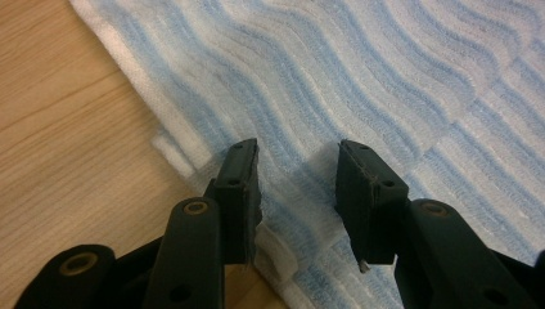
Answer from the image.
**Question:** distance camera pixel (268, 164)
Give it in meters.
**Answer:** 0.100 m

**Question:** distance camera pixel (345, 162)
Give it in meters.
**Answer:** 0.092 m

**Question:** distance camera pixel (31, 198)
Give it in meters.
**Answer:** 0.106 m

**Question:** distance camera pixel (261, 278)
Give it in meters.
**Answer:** 0.091 m

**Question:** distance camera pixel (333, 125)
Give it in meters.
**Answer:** 0.109 m

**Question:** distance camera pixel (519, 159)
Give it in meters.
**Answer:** 0.134 m

